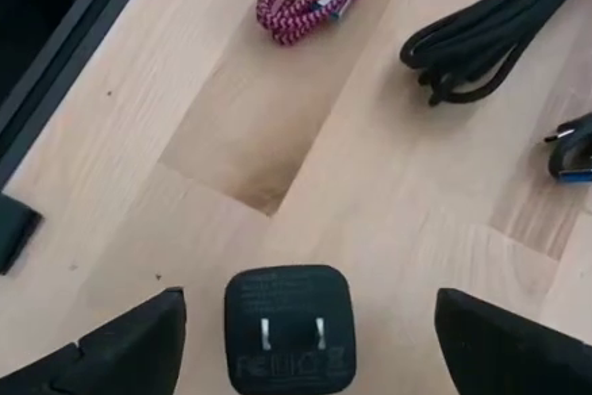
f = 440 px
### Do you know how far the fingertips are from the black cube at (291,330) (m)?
0.013 meters

